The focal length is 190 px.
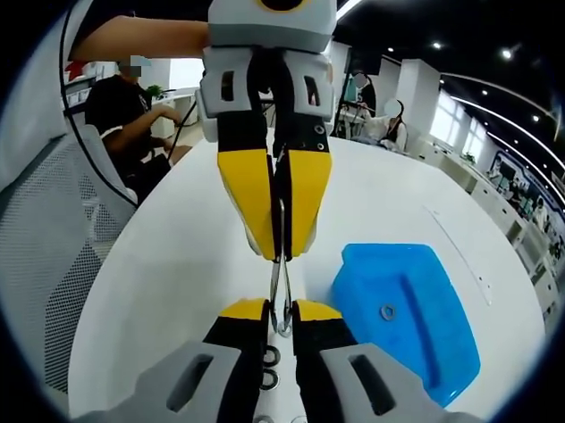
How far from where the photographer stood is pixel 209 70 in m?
0.079

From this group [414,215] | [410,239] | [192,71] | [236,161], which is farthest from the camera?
[192,71]

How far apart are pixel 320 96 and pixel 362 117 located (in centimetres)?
228.5

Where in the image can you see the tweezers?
[279, 265]

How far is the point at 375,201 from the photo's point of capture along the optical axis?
33.8 centimetres

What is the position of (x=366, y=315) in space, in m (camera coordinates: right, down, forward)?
(0.058, 0.072, 0.107)

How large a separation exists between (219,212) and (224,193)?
0.050m

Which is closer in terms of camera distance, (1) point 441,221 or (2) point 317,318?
(2) point 317,318

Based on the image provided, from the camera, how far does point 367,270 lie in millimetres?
174

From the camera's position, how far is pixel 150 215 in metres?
0.221

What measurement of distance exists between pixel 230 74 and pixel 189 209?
0.676 ft

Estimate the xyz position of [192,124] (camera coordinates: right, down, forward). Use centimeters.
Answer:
(-196.4, -192.2, 350.6)

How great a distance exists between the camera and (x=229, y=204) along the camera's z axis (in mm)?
266

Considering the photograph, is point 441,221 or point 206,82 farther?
point 441,221

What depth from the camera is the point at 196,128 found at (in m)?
3.309

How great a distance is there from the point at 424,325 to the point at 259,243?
20.6 cm

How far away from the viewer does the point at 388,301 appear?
165 mm

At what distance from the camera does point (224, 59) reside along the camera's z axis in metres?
0.081
